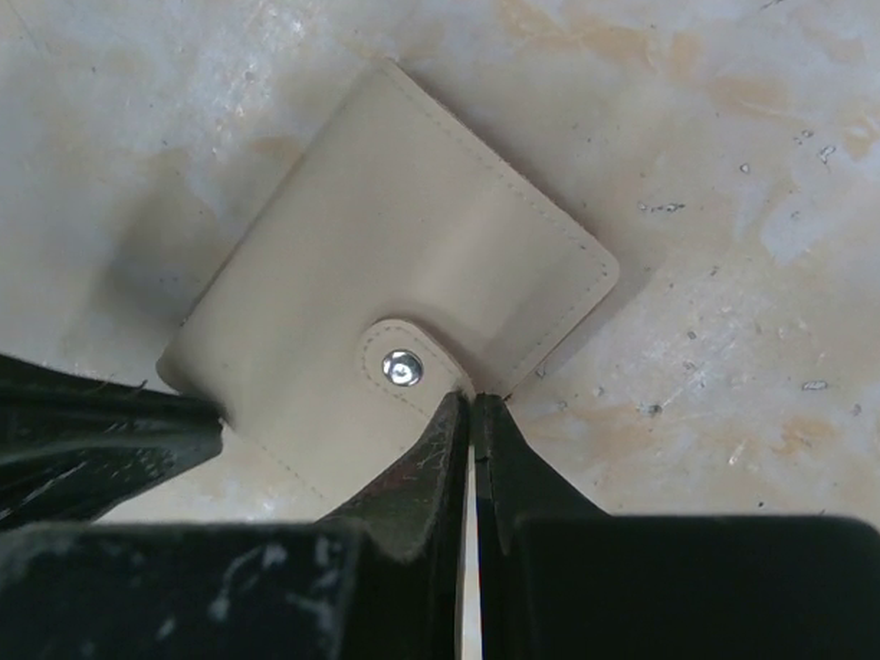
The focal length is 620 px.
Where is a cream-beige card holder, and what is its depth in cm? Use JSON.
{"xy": [410, 278], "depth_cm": 15.0}
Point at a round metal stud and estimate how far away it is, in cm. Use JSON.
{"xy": [401, 364], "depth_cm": 15.3}
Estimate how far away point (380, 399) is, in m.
0.156
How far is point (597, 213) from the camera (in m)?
0.157
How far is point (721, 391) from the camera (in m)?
0.165
